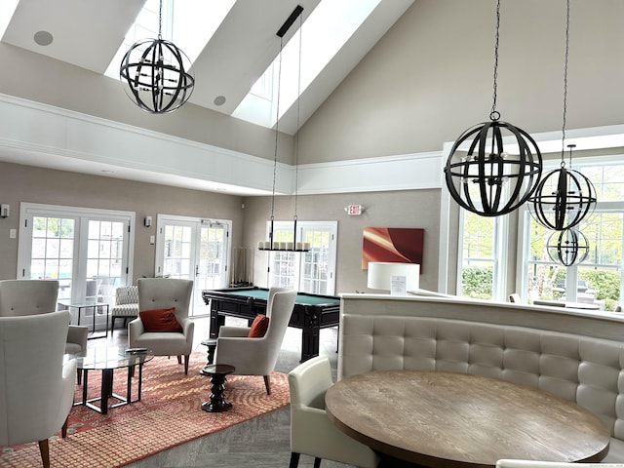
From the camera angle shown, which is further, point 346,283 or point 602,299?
point 346,283

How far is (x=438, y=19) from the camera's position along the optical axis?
747 cm

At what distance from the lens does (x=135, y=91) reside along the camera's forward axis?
3.77 metres

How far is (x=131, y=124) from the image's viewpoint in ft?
21.6

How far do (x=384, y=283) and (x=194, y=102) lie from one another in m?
4.24

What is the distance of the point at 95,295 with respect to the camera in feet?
24.8

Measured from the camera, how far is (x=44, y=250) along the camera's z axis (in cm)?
693

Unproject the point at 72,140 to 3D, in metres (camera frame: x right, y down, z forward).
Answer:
(-2.96, -1.15, 5.95)

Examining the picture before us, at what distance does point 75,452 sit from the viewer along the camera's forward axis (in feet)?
10.8

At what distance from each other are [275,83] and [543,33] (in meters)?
4.38

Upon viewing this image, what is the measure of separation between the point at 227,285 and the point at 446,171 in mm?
7641

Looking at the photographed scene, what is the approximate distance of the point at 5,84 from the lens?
5.41 metres

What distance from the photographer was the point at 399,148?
7.86 metres

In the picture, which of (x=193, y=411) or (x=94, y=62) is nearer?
(x=193, y=411)

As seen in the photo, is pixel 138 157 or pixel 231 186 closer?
pixel 138 157

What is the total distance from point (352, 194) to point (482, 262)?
8.00ft

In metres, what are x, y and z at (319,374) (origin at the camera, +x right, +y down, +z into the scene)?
(0.04, 0.84, 2.88)

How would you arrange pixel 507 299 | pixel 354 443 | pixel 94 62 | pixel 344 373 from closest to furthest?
pixel 354 443 → pixel 344 373 → pixel 94 62 → pixel 507 299

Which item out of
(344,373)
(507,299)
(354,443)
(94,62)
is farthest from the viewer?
(507,299)

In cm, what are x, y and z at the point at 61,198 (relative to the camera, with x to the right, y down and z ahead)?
(-367, -52, 705)

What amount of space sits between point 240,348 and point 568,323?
2794mm

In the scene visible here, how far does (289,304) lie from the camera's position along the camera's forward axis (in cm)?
484

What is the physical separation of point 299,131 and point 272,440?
260 inches
